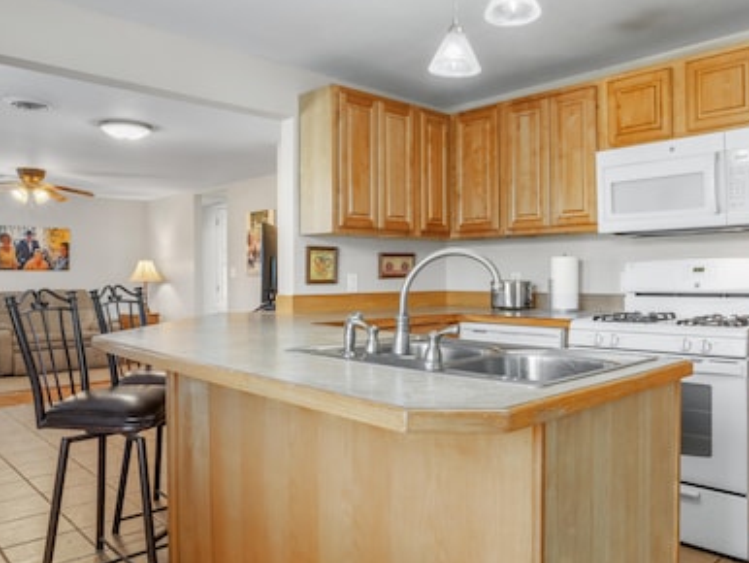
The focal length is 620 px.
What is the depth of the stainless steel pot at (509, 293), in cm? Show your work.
Edge pixels: (490, 295), (534, 295)
Actual span ≈ 27.2 cm
Span in the image = 534 − 490 = 44 px
Distance from the camera = focal length × actual span / span in the image = 620 × 27.2 / 44 = 383.3 cm
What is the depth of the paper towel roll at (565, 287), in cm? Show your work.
Edge pixels: (565, 255), (565, 313)
Actual span ≈ 35.1 cm
Span in the image = 313 − 255 = 58 px
Distance from the camera = focal length × actual span / span in the image = 620 × 35.1 / 58 = 375.2 cm
